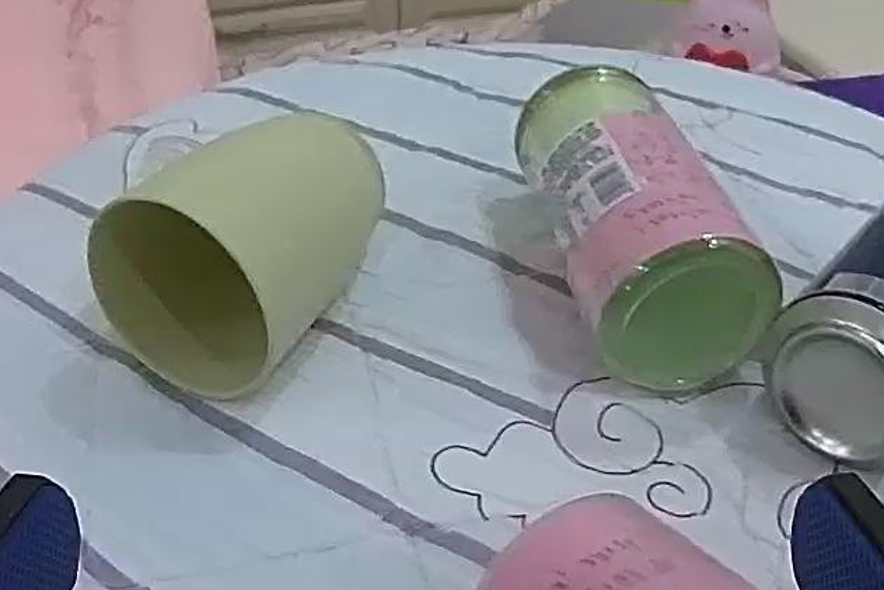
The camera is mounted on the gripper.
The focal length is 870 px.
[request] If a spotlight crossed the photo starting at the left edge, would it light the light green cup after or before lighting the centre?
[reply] before
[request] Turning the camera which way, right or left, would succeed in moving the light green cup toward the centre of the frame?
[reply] left
